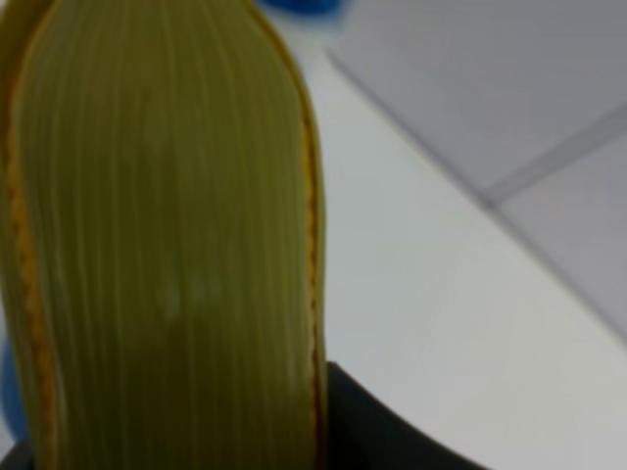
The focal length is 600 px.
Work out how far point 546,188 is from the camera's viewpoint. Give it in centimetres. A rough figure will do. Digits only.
42

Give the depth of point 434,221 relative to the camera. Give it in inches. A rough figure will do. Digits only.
16

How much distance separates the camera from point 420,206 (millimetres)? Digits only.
420

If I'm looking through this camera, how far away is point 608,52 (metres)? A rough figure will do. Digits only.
0.32

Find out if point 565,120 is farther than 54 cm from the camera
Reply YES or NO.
NO

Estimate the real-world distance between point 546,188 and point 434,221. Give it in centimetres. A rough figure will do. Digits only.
8

